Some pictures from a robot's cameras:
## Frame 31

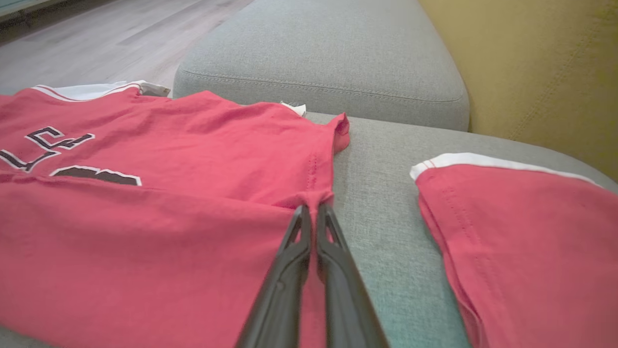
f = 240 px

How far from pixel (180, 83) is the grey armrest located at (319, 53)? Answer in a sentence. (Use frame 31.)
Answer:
The grey armrest located at (319, 53) and pixel (180, 83) are 25.0 centimetres apart.
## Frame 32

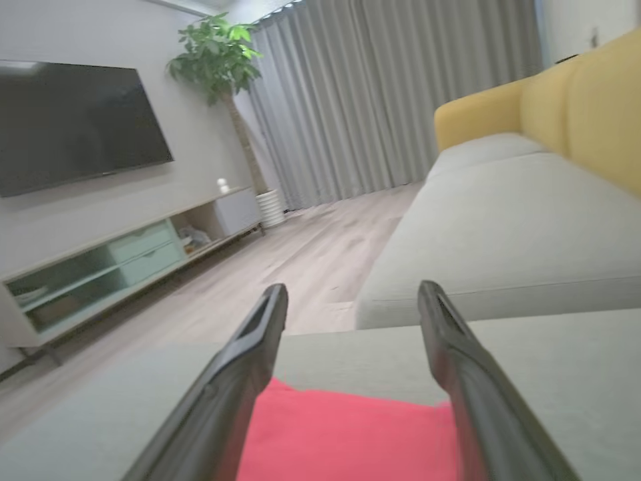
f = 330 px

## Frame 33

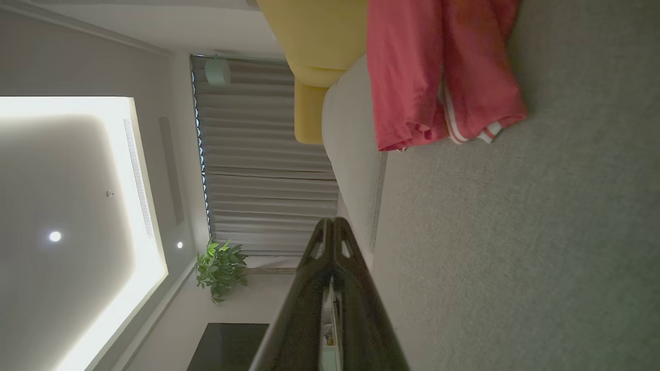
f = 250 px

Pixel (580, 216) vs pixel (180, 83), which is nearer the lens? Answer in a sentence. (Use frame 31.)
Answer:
Looking at pixel (580, 216) and pixel (180, 83), the camera sits closer to pixel (580, 216).
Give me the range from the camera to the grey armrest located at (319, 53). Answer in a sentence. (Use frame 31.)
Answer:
The grey armrest located at (319, 53) appears at a camera distance of 43.9 centimetres.
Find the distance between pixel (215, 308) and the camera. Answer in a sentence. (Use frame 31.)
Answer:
Relative to the camera, pixel (215, 308) sits at a depth of 11.3 centimetres.
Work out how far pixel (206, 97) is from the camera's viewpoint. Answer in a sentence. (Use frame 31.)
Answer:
Looking through the camera, pixel (206, 97) is about 24.5 centimetres away.
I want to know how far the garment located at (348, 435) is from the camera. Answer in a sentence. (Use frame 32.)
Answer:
The garment located at (348, 435) is at a depth of 20.0 centimetres.
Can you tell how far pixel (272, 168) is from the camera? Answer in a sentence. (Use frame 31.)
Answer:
Pixel (272, 168) sits 18.3 centimetres from the camera.
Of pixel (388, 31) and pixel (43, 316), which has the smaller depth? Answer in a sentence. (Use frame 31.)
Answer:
Between pixel (388, 31) and pixel (43, 316), the one more in the foreground is pixel (43, 316).
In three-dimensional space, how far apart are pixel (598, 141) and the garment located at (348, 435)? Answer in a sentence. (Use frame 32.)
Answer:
Measured point to point, pixel (598, 141) and the garment located at (348, 435) are 110.7 centimetres apart.
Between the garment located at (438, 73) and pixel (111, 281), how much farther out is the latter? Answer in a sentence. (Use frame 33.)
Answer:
Pixel (111, 281) sits deeper in the scene than the garment located at (438, 73), by 233.3 centimetres.
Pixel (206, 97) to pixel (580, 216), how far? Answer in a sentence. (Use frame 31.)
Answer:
The distance from pixel (206, 97) to pixel (580, 216) is 29.7 centimetres.
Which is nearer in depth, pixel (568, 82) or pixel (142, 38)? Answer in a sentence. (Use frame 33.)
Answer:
Looking at pixel (568, 82) and pixel (142, 38), what sits nearer the lens is pixel (568, 82).
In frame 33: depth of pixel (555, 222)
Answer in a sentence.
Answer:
Measured from the camera, pixel (555, 222) is 11.8 centimetres away.
